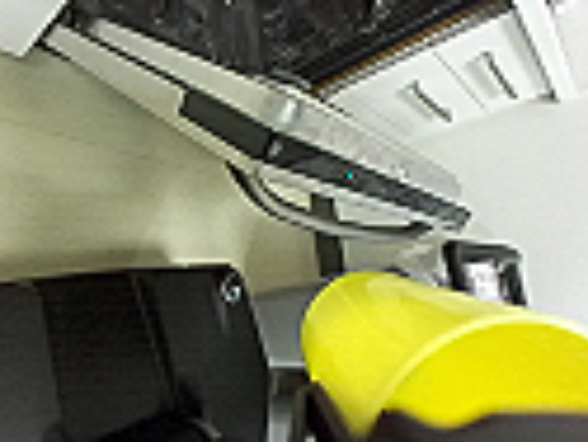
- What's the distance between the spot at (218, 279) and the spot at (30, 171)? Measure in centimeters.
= 46.9
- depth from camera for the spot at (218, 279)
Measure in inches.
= 33.0
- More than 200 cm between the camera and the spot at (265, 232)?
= No.
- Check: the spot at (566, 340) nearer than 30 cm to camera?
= Yes.
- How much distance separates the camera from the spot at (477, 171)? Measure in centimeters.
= 130.6
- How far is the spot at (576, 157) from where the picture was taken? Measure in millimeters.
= 1179
